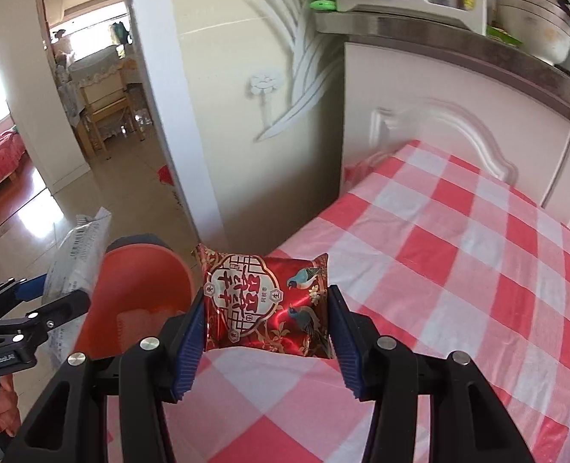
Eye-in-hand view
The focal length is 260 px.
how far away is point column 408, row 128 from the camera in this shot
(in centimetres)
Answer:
38.5
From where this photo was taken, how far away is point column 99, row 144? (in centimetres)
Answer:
180.4
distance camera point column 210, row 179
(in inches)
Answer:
17.2
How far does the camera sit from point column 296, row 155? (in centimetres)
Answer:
57.4
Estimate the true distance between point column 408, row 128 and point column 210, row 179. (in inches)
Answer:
13.9
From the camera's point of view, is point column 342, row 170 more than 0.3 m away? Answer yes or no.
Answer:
Yes.
